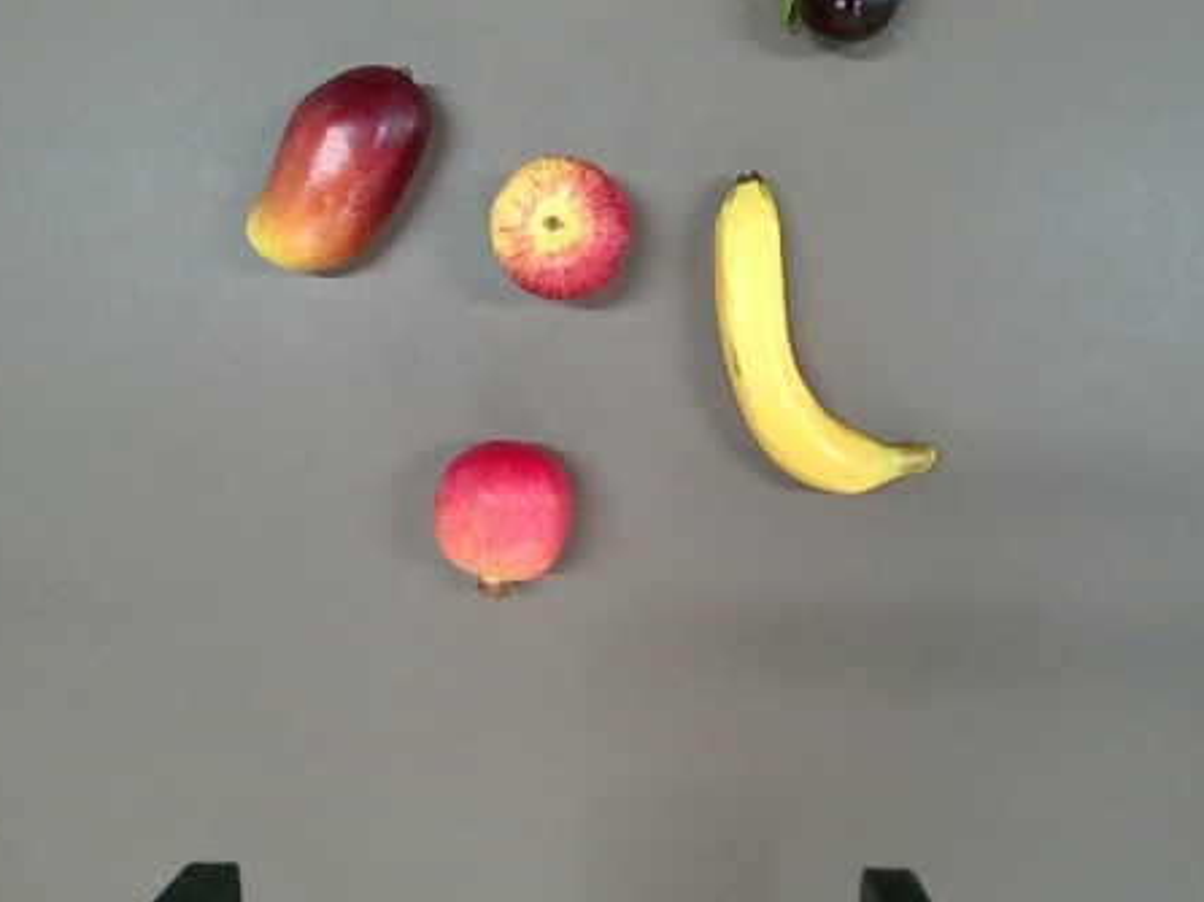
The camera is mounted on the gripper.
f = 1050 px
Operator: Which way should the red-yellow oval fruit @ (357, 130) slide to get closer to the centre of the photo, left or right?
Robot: Right
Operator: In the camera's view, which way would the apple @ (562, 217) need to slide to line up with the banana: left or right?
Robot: Right
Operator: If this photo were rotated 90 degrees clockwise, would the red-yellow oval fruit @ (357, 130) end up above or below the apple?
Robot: Above
